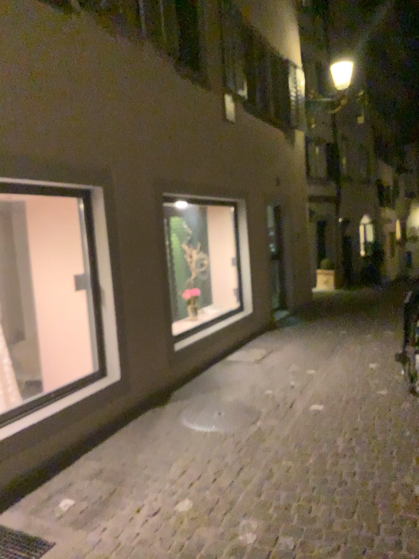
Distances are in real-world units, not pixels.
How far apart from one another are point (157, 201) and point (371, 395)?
9.19 ft

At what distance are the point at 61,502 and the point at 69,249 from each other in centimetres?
216

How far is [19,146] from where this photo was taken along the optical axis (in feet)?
10.7

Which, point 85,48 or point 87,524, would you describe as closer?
point 87,524

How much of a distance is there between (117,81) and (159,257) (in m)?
1.73

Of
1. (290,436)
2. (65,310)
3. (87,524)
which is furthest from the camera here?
(65,310)

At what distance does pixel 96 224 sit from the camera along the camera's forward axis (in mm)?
4125

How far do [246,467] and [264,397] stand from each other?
4.27 feet

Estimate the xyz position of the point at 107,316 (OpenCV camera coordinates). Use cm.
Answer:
(-90, 38, 416)

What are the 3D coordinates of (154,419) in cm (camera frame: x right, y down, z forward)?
(-46, 125, 402)

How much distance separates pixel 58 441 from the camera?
349 cm

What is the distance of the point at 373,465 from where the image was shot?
2973 mm

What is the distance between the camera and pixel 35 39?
3393mm

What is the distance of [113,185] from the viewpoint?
166 inches

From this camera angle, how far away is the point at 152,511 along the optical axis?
271 centimetres

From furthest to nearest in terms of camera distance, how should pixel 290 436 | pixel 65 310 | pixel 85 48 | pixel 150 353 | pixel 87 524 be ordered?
pixel 150 353 > pixel 65 310 > pixel 85 48 > pixel 290 436 > pixel 87 524

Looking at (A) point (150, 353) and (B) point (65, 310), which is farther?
(A) point (150, 353)

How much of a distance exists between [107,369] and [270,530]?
2177mm

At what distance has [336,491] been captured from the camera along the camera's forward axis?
2.73 meters

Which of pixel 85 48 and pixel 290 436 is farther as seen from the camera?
pixel 85 48

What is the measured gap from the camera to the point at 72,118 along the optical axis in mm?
3740

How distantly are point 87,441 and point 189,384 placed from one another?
1.45 meters

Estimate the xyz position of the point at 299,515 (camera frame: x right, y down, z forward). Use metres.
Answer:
(0.49, 1.31, 2.54)
